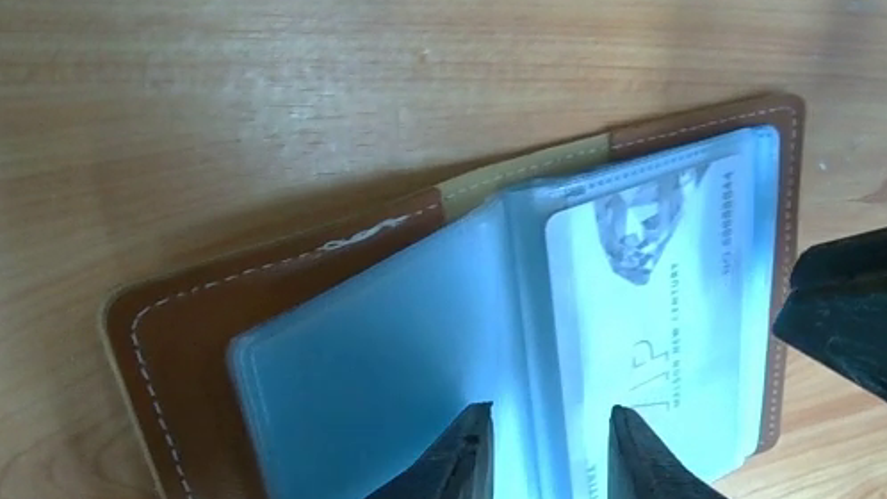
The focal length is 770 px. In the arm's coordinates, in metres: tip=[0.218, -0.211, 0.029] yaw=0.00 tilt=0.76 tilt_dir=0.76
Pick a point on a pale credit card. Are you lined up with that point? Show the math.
Pale credit card: at (668, 305)
Where the gripper would land if lowered straight down: (506, 389)
Offset right in the picture ≈ 0.041 m
Offset up in the picture ≈ 0.011 m
Picture right, in the arm's axes = (cos(yaw), sin(yaw)) = (cos(0.00), sin(0.00)) = (1.000, 0.000)
Picture up, in the arm's axes = (-sin(yaw), cos(yaw)) = (0.000, 1.000)
Move = offset right · picture right + offset up · picture up = 0.041 · (1.000, 0.000) + 0.011 · (0.000, 1.000) = (0.041, 0.011) m
Target = tip + move = (0.218, -0.211) + (0.041, 0.011) = (0.259, -0.200) m
Distance to move = √(0.041² + 0.011²) = 0.042 m
Lined up (within 0.02 m)? 0.042 ≥ 0.02, so no
